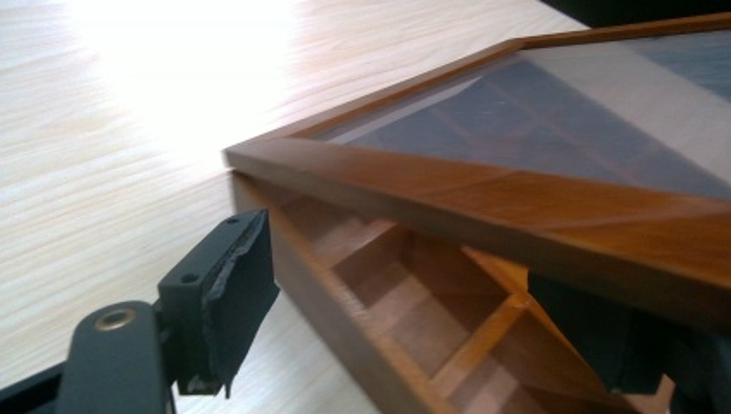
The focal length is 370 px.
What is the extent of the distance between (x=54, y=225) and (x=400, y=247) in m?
0.187

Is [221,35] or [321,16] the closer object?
[221,35]

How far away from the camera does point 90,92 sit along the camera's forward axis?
26.4 centimetres

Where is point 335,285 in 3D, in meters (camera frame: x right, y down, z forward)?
(-0.011, 0.029, 0.138)

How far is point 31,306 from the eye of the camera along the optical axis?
0.171 metres

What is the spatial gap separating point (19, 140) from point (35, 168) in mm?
28

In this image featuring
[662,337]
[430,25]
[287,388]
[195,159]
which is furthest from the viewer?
[430,25]

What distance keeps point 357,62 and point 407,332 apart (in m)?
0.258

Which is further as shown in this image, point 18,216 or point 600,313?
point 18,216

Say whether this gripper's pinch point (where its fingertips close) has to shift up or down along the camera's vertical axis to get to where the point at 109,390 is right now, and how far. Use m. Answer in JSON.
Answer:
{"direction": "down", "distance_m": 0.016}

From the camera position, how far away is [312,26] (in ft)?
1.246

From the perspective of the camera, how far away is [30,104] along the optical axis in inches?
9.72

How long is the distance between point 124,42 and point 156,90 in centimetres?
7.3

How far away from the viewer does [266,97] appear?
0.295 metres

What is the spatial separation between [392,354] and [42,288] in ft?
0.557

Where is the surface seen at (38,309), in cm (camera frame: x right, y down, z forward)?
(-15.0, 4.8, 17.0)

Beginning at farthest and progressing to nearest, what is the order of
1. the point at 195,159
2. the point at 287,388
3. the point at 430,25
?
the point at 430,25
the point at 195,159
the point at 287,388

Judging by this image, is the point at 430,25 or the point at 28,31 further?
the point at 430,25

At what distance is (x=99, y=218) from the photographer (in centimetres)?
20.4

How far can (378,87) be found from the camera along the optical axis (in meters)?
0.333

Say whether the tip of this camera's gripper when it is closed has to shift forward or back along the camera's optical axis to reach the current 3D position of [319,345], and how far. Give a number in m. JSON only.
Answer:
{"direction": "forward", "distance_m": 0.070}

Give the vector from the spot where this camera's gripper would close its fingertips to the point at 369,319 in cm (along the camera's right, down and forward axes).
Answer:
(-0.9, 3.5, 2.3)

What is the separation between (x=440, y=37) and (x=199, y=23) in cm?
25.1

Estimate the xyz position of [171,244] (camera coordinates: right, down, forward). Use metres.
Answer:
(-0.105, 0.021, 0.203)

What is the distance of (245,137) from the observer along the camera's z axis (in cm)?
26.3

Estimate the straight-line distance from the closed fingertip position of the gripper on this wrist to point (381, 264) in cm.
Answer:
10.1

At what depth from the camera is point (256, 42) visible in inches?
13.52
